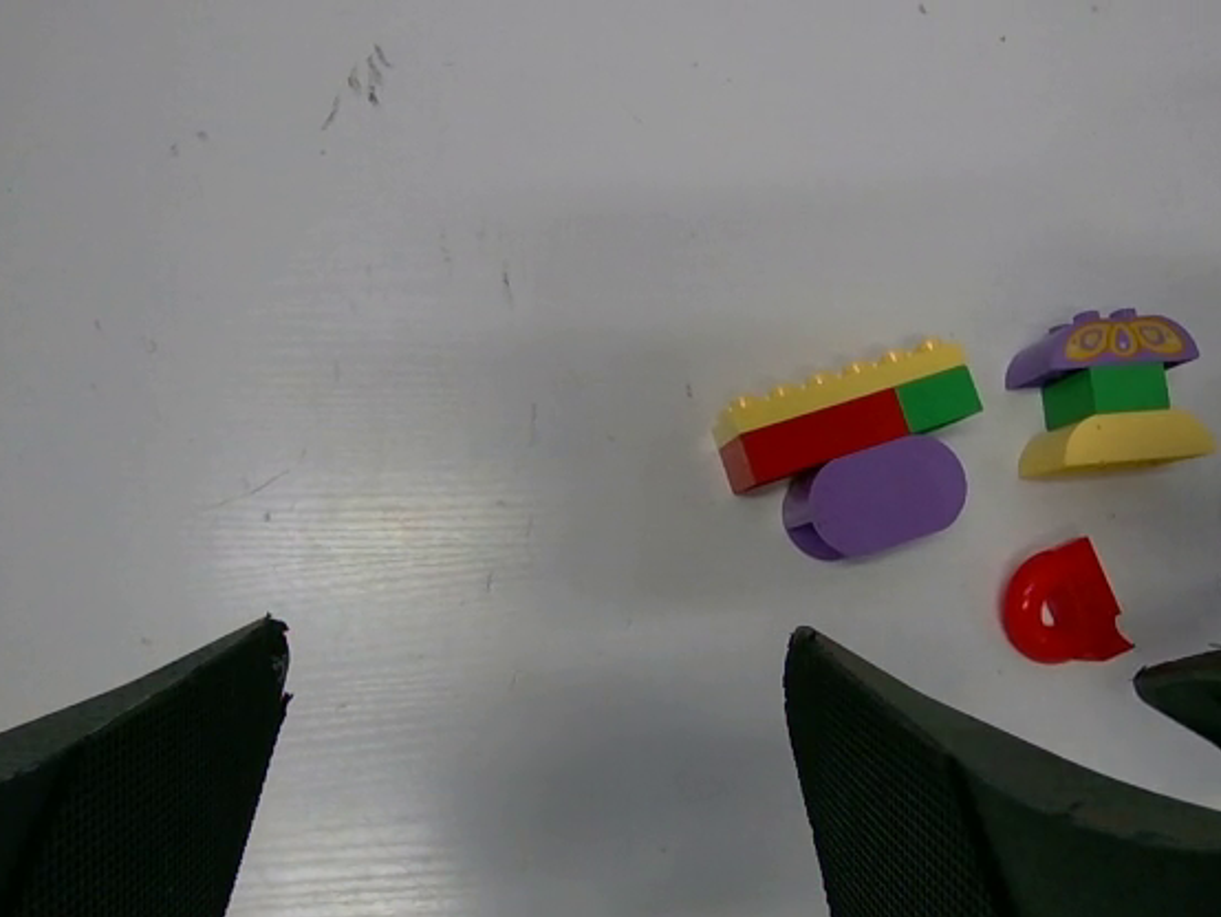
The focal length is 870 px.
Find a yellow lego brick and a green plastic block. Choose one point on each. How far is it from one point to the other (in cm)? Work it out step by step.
Yellow lego brick: pixel (748, 413), depth ≈ 32.6 cm
Green plastic block: pixel (1125, 386), depth ≈ 33.6 cm
Difference across the image ≈ 15.2 cm
Depth difference = 33.6 − 32.6 = 1.0 cm
Total distance = √(difference across the image² + depth difference²) = √(15.2² + 1.0²) = 15.2 cm
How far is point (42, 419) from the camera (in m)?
0.33
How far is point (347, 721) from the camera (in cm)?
33.1
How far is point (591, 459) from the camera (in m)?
0.35
